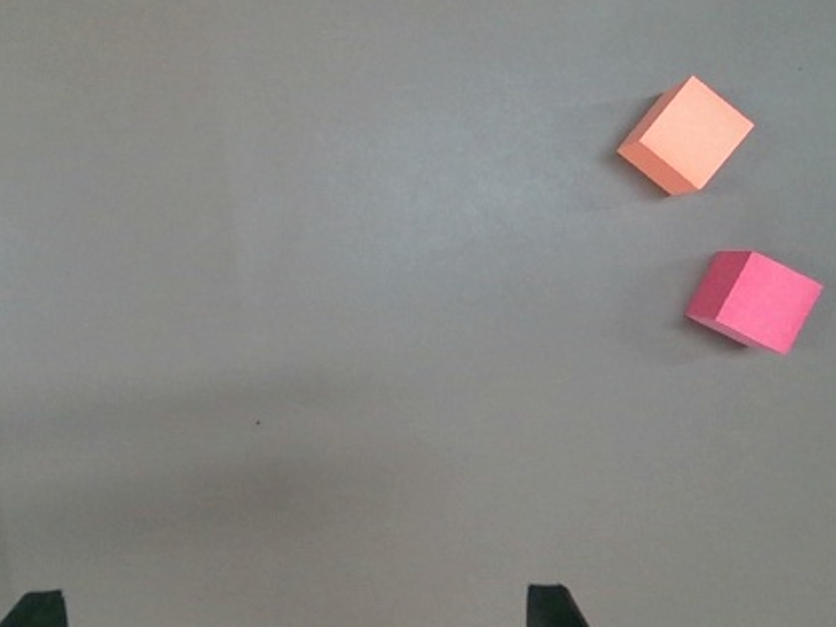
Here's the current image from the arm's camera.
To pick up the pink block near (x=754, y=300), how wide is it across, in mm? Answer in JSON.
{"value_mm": 80}

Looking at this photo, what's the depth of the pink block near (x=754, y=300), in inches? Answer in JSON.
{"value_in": 23.3}

